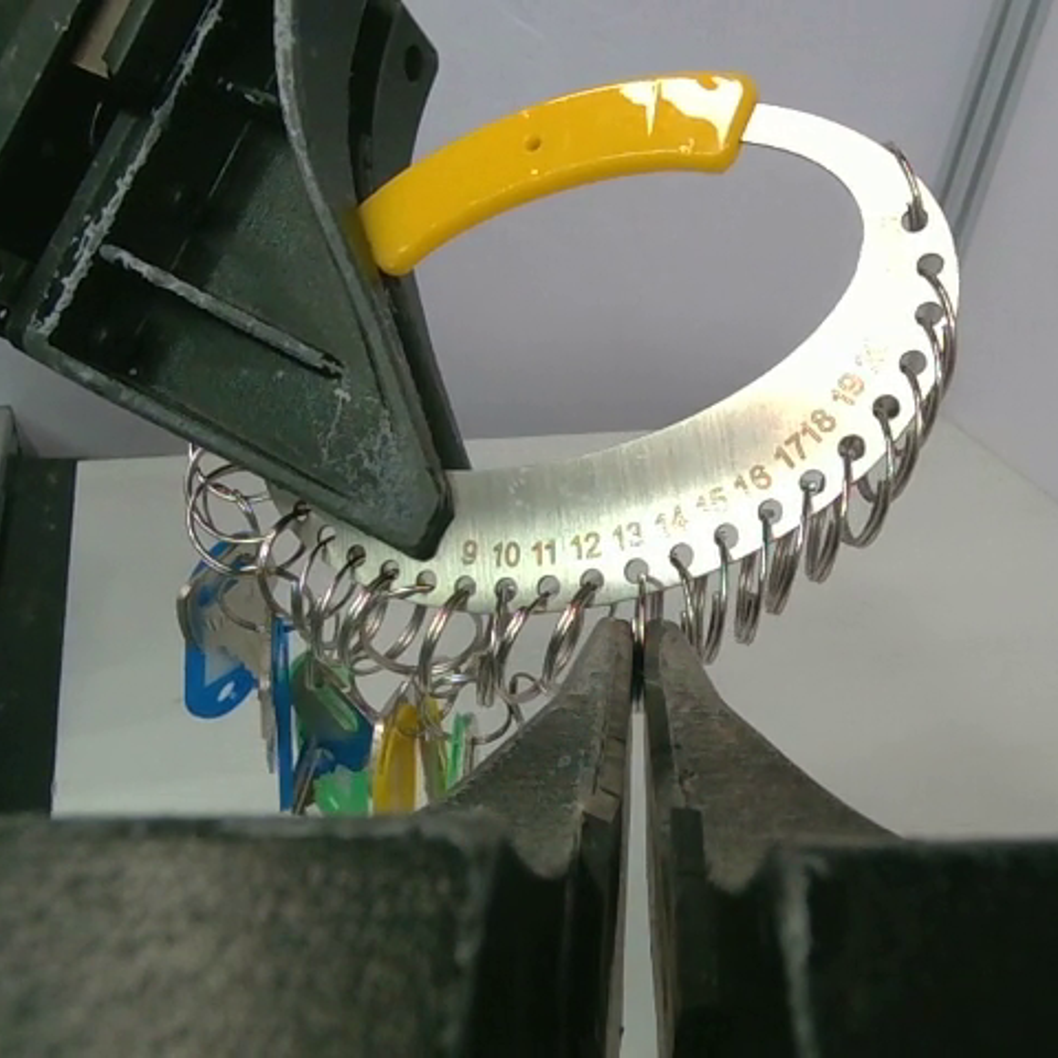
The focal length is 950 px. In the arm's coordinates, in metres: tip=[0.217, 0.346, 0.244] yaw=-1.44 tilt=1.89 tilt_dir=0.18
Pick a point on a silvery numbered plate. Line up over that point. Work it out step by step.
Silvery numbered plate: pixel (768, 433)
Spot straight below the gripper: (638, 638)
Offset right in the picture ≈ 0.017 m
Offset up in the picture ≈ 0.019 m
Picture right, in the arm's axes = (cos(yaw), sin(yaw)) = (cos(-1.44), sin(-1.44)) = (0.130, -0.991)
Picture up, in the arm's axes = (-sin(yaw), cos(yaw)) = (0.991, 0.130)
Move = offset right * picture right + offset up * picture up = 0.017 * (0.130, -0.991) + 0.019 * (0.991, 0.130) = (0.021, -0.014) m
New position = tip + move = (0.217, 0.346) + (0.021, -0.014) = (0.238, 0.332) m
Length of the move = sqrt(0.021^2 + (-0.014)^2) = 0.025 m
Lined up before the move (within 0.02 m)? 0.025 >= 0.02, so no
